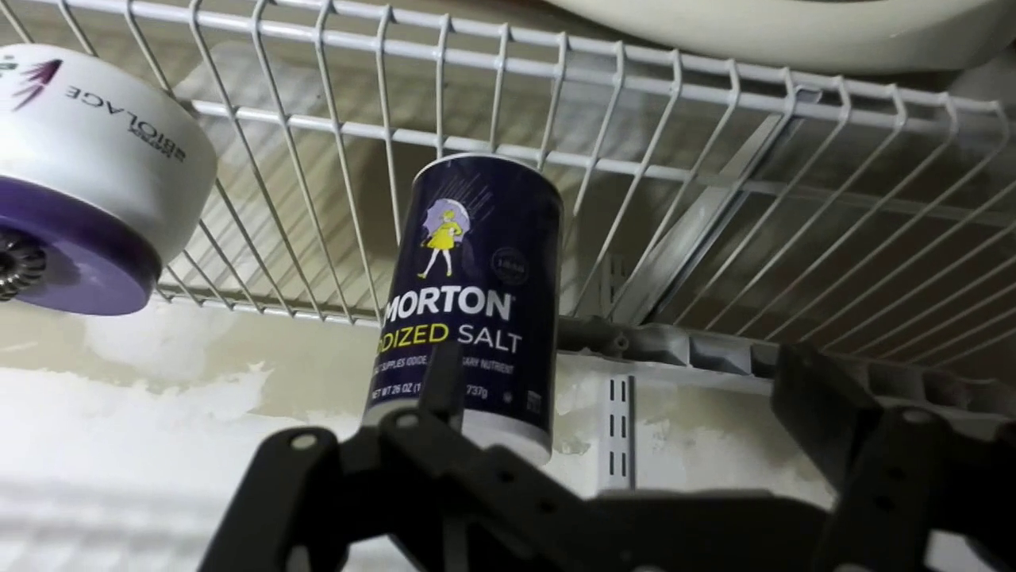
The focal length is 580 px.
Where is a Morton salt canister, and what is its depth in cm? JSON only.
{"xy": [474, 283], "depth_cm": 24.9}
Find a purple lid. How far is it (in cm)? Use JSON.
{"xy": [104, 264], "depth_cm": 24.4}
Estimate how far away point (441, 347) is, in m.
0.150
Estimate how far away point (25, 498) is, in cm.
44.1
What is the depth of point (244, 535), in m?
0.085
